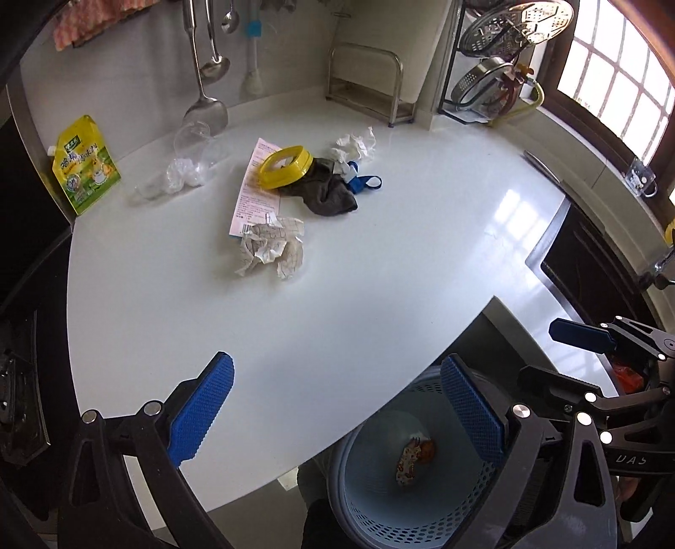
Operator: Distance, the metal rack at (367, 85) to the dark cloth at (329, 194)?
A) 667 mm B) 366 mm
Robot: B)
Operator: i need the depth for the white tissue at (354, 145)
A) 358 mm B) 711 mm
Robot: A)
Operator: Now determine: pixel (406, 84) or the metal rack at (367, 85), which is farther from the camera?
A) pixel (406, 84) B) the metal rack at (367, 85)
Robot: B)
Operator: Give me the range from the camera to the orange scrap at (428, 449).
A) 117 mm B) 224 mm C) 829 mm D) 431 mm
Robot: D)
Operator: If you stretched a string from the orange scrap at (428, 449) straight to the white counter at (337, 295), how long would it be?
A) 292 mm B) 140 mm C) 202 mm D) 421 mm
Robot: D)
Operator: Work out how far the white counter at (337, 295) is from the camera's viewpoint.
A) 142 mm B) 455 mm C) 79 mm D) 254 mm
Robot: D)
